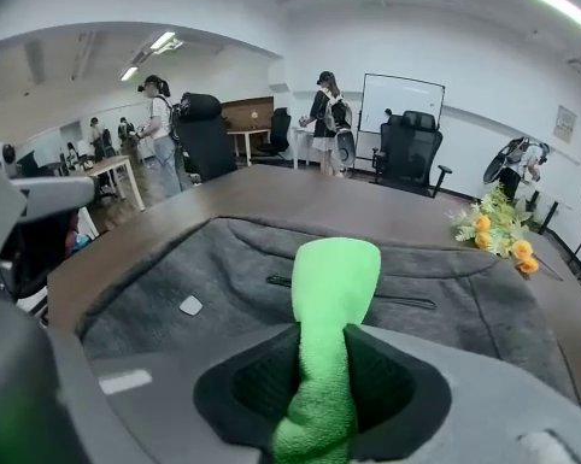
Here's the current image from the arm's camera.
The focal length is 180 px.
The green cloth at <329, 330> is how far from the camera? 9.2 centimeters.
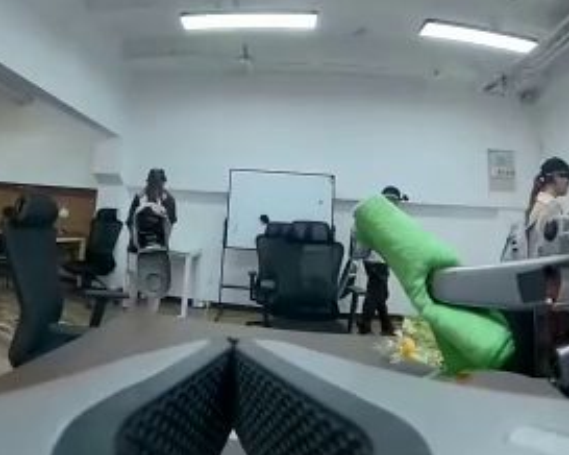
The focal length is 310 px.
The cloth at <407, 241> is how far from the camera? 22.5 centimeters.
